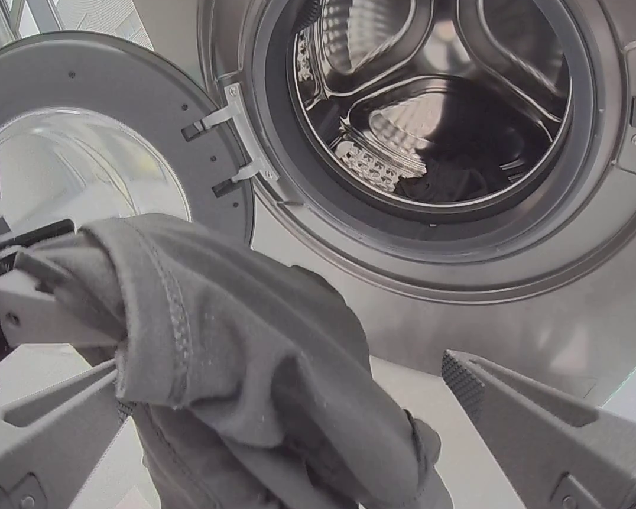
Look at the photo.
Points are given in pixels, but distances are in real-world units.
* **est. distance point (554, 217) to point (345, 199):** 24 cm
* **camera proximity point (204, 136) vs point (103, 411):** point (103, 411)
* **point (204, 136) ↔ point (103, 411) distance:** 30 cm
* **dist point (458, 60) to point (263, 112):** 33 cm
